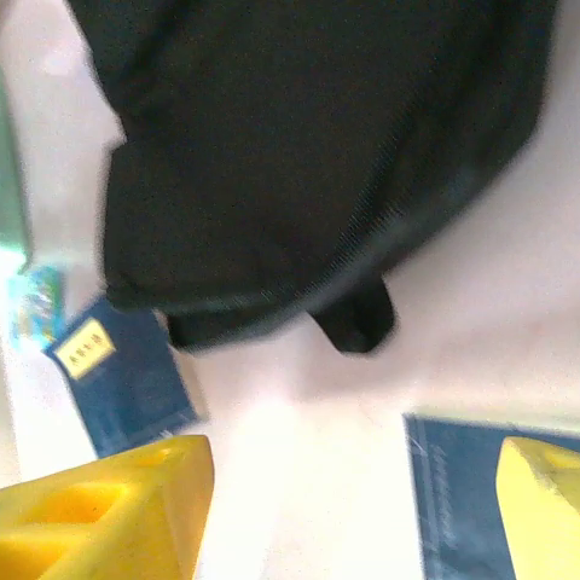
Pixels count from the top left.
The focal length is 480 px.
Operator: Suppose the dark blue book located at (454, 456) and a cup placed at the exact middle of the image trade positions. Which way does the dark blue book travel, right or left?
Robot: left
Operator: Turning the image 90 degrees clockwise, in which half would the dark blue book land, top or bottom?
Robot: bottom
